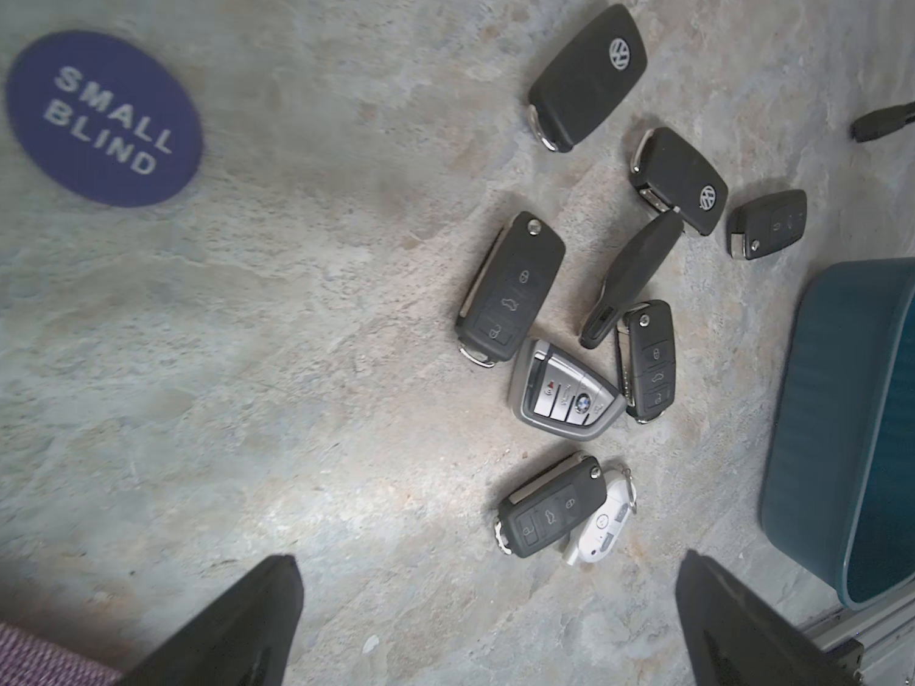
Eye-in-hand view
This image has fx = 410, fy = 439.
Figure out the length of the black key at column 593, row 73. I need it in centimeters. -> 6.7
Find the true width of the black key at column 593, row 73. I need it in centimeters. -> 3.4
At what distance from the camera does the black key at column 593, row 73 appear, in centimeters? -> 18.3
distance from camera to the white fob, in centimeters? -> 24.0
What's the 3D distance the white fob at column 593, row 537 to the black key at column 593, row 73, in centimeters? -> 22.9
